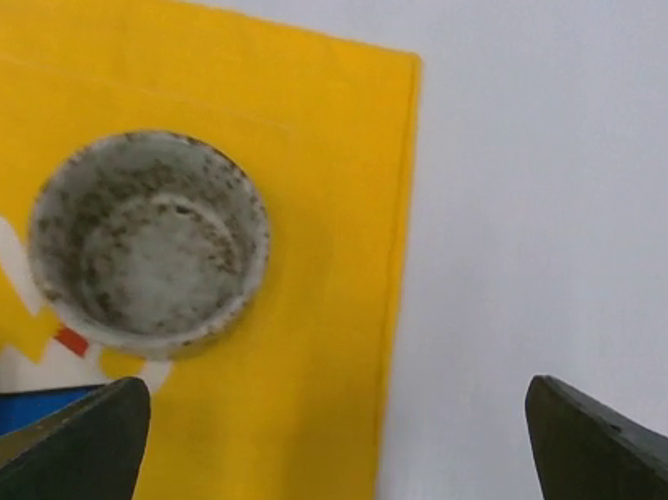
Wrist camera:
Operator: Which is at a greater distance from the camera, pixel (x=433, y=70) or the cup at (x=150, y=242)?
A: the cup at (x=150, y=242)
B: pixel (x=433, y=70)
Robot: B
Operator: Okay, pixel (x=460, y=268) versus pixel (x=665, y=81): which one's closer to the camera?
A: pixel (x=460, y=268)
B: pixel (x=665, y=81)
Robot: A
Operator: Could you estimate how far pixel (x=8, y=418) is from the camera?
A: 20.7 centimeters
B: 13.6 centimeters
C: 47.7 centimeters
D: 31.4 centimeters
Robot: A
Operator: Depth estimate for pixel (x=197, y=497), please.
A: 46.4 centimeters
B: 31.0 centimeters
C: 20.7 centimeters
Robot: C
